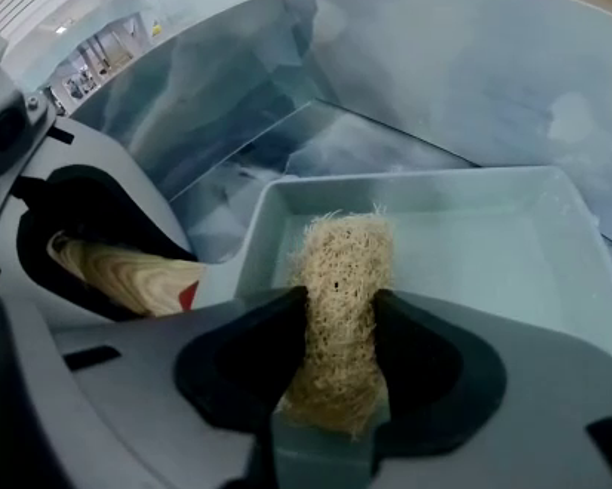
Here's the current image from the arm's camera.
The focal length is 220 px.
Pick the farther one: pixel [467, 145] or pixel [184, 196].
pixel [184, 196]
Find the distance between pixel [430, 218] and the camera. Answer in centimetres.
~13.7 cm
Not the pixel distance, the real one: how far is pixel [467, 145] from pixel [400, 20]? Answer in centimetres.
~10.6 cm
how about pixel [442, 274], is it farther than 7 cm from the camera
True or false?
true
